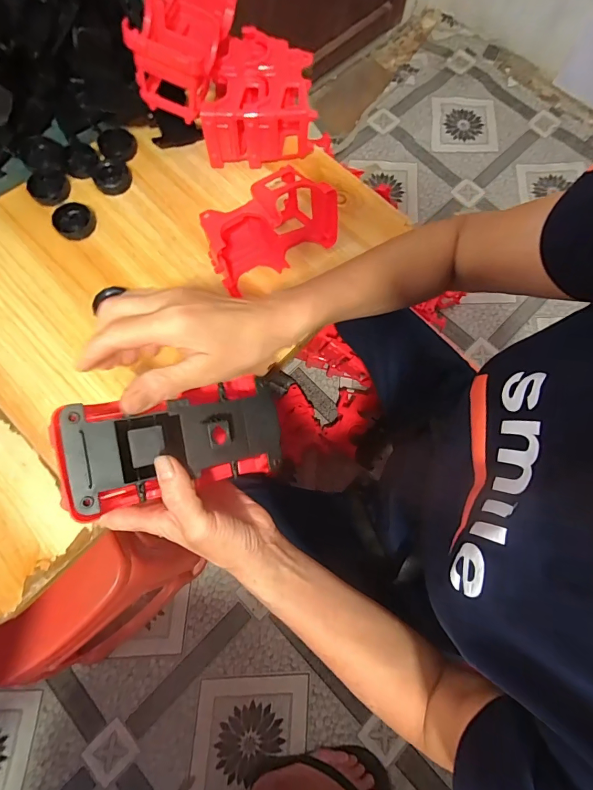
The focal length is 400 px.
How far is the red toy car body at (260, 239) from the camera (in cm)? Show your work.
Opposite edges: (210, 258), (336, 191)
Physical size ~ 16.6 cm
Size in pixels = sqrt((336 - 210)**2 + (258 - 191)**2) = 143 px
Distance = focal length * physical size / size in pixels = 400 * 16.6 / 143 = 46.4 cm
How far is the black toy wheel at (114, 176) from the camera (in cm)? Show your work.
Opposite edges: (91, 177), (132, 177)
Physical size ~ 5.3 cm
Size in pixels = 132 - 91 = 41 px
Distance = focal length * physical size / size in pixels = 400 * 5.3 / 41 = 51.7 cm
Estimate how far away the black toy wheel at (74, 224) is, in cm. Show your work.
Opposite edges: (51, 221), (96, 221)
Physical size ~ 5.6 cm
Size in pixels = 96 - 51 = 45 px
Distance = focal length * physical size / size in pixels = 400 * 5.6 / 45 = 49.8 cm
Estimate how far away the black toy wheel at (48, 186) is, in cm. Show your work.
Opposite edges: (26, 188), (70, 188)
Physical size ~ 5.6 cm
Size in pixels = 70 - 26 = 44 px
Distance = focal length * physical size / size in pixels = 400 * 5.6 / 44 = 50.9 cm
